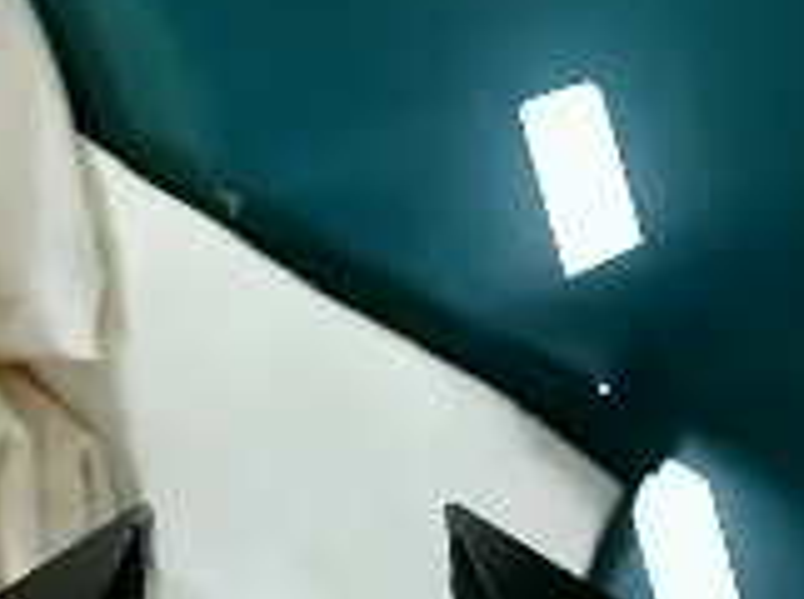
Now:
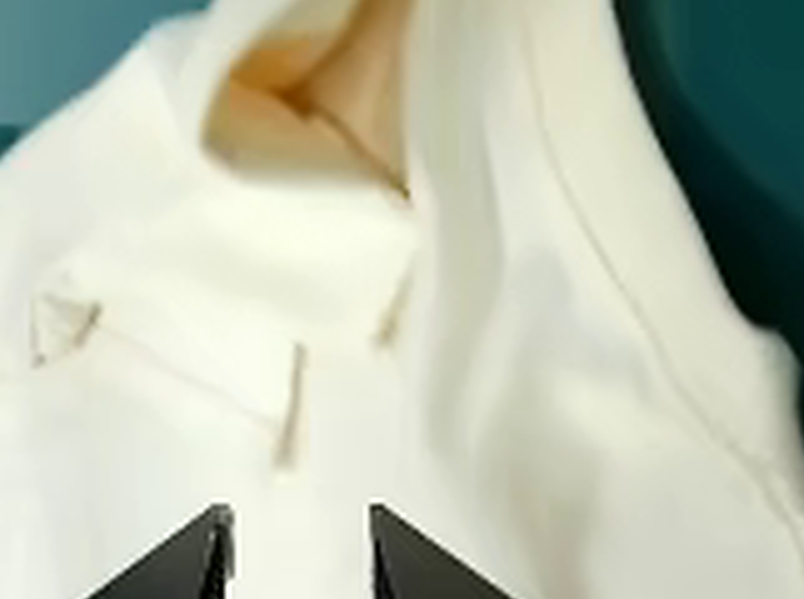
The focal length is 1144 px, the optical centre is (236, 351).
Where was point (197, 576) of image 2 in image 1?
on the gripper
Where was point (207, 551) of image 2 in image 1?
on the gripper
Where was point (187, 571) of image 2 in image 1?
on the gripper
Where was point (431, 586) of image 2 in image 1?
on the gripper
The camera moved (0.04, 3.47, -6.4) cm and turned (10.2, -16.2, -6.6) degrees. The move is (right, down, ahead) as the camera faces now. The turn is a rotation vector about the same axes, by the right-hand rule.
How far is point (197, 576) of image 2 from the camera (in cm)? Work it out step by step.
Match in image 1: it moves with the camera, so can't triangulate
Depth ≈ 14.0 cm
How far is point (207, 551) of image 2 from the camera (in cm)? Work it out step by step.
Match in image 1: it moves with the camera, so can't triangulate
Depth ≈ 14.8 cm
